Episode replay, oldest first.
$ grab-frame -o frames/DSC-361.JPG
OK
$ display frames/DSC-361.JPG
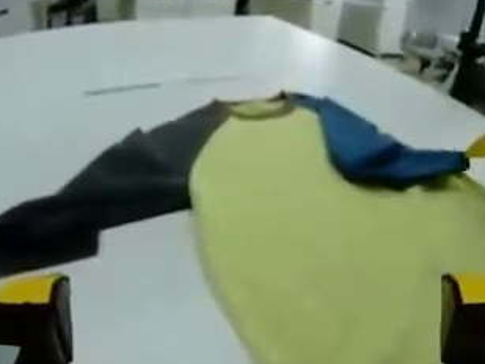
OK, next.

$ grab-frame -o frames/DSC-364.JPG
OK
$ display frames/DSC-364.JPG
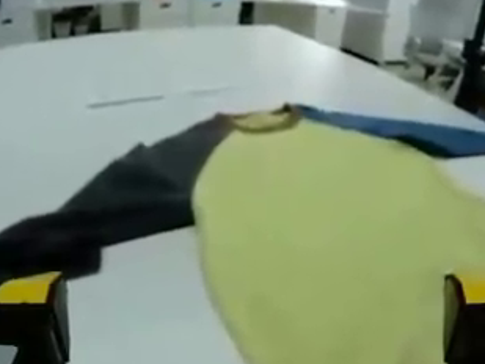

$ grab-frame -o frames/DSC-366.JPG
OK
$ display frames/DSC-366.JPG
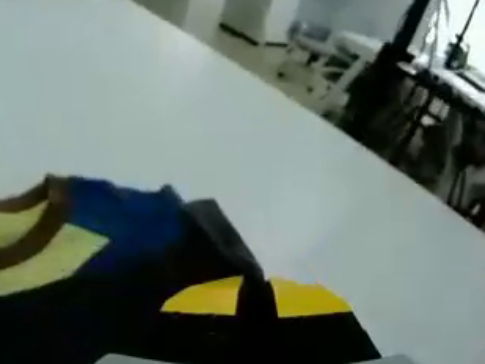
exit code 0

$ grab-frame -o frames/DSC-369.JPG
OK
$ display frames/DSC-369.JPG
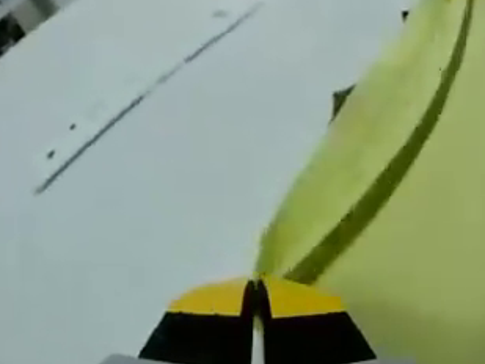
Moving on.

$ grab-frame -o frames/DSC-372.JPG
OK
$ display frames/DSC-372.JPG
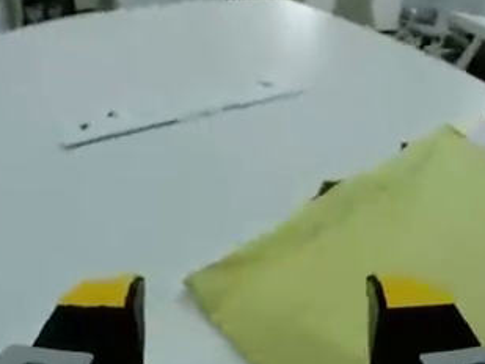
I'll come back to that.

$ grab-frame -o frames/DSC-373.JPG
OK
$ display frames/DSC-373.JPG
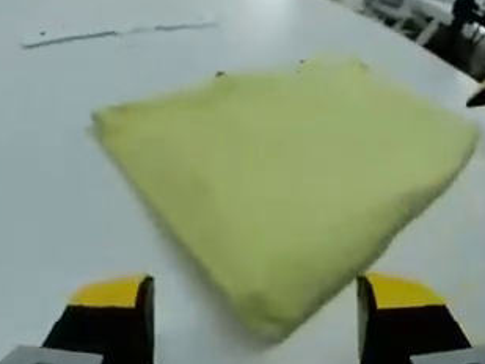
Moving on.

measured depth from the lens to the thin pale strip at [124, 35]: 36.8 cm
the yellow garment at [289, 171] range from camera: 23.6 cm
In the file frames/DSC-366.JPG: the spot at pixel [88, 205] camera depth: 22.8 cm
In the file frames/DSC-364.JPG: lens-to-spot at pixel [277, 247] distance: 28.5 cm
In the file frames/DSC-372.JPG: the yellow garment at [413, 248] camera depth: 22.0 cm
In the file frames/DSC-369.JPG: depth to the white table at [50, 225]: 21.4 cm
